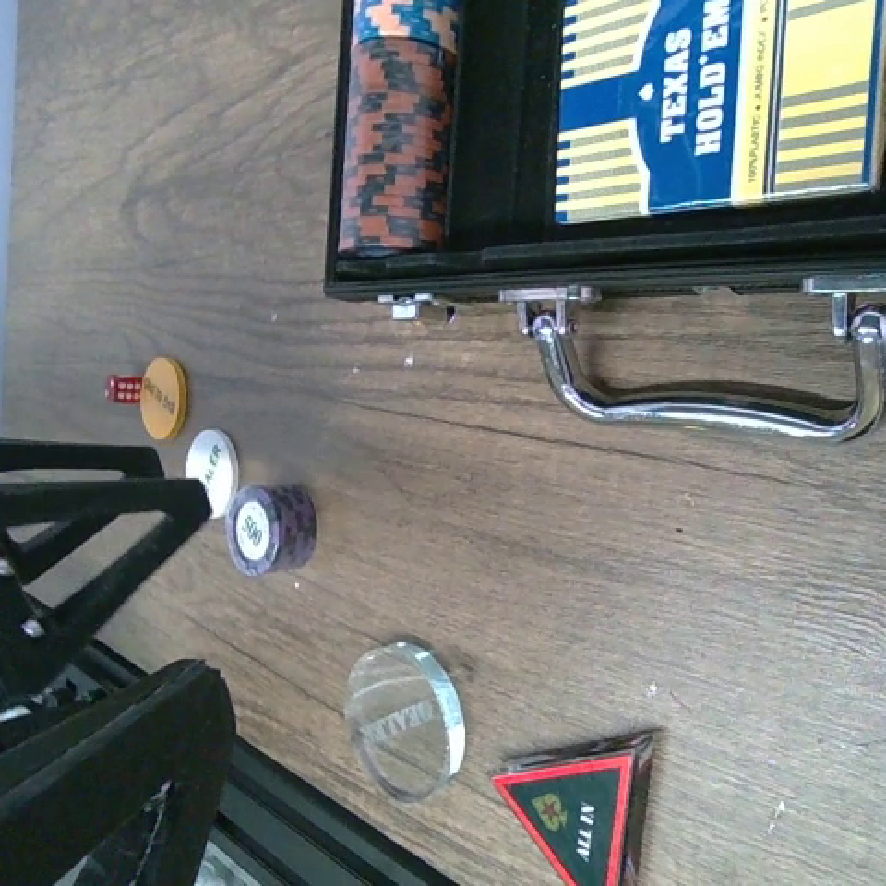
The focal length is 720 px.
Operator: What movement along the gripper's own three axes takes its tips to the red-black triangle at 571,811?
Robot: 0.2 inches right, 5.4 inches down and 3.5 inches forward.
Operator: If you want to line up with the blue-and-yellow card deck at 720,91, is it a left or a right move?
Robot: Easy: right.
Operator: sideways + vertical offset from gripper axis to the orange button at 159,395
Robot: It's 9.1 inches left and 3.1 inches down.
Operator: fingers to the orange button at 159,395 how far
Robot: The orange button at 159,395 is 15.5 inches away.
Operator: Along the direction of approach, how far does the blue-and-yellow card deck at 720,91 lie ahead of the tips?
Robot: The blue-and-yellow card deck at 720,91 is 5.2 inches ahead.
